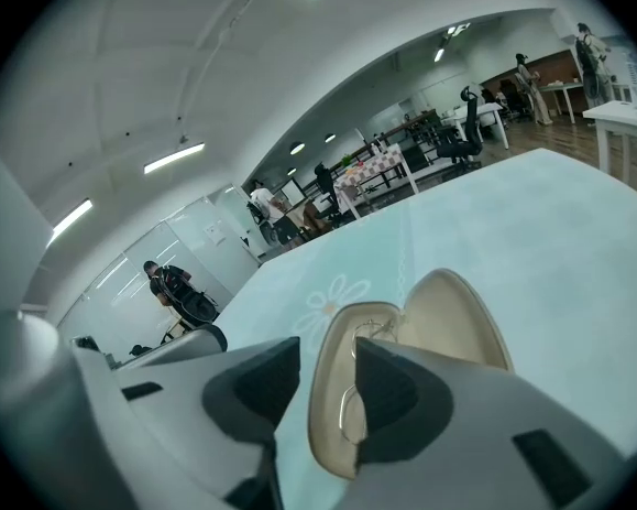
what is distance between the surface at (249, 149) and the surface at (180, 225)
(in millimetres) 2243 mm.
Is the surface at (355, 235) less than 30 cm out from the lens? No.
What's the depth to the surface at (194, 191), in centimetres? 321.2 cm.
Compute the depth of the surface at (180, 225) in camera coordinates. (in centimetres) 292.3 cm.
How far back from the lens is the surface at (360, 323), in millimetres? 174 mm.
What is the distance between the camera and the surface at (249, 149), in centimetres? 333.9 cm.
